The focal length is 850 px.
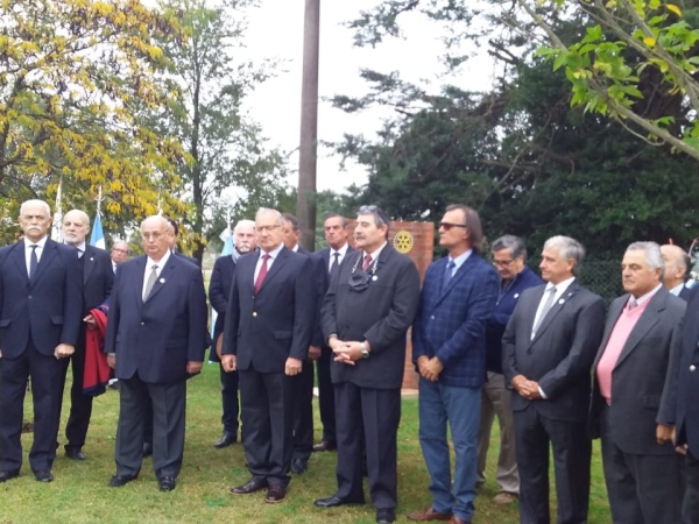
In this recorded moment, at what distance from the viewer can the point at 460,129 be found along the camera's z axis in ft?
42.3

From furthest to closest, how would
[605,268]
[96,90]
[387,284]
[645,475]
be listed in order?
[96,90] > [605,268] > [387,284] > [645,475]

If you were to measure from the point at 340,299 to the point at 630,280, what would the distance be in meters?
2.08

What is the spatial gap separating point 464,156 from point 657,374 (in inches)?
341

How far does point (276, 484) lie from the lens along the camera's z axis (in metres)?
6.29

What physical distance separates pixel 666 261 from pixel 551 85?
6.58m

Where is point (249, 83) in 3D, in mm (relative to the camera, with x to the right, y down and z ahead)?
(-3431, -6159, 29203)

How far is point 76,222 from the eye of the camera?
7.38 m

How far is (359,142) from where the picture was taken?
13437 mm

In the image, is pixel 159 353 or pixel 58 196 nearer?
pixel 159 353

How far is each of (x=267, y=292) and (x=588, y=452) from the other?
2573 millimetres

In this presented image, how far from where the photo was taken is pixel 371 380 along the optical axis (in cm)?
584

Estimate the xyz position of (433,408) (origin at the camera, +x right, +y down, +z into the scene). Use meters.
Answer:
(0.58, 1.01, 5.87)

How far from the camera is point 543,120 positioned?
12484 millimetres

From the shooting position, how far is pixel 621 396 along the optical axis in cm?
470

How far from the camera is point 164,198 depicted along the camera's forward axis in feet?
54.1

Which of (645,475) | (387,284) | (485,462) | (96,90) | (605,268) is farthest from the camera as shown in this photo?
(96,90)

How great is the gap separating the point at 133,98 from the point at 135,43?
129cm

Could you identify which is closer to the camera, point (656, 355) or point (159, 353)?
point (656, 355)

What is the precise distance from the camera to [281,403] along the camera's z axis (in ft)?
20.9

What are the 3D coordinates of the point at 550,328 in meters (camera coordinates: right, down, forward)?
(1.25, 0.42, 5.28)

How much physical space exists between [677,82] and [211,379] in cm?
934

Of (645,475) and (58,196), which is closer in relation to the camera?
(645,475)
